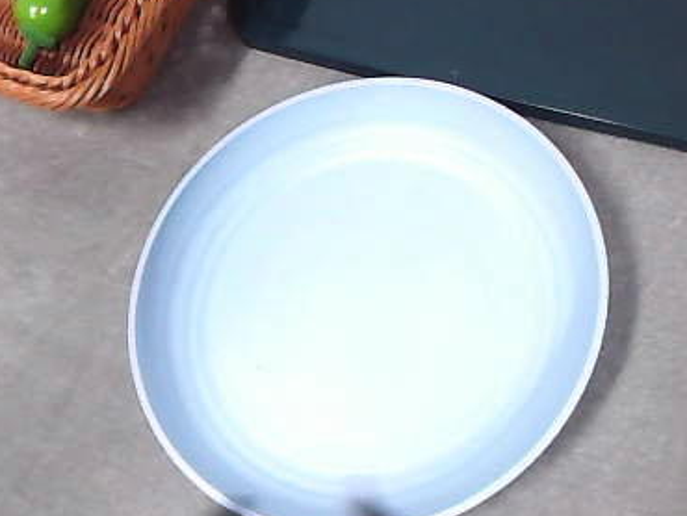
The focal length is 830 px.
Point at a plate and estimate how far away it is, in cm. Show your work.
Pixel: (370, 294)
Edge pixels: (130, 308), (606, 308)
Span in the image = 606 - 130 = 476 px
Physical span ≈ 19.7 cm
Distance = focal length · physical span / span in the image = 830 · 19.7 / 476 = 34.4 cm
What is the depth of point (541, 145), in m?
0.335
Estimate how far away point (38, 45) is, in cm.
44.5
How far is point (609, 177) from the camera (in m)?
0.350
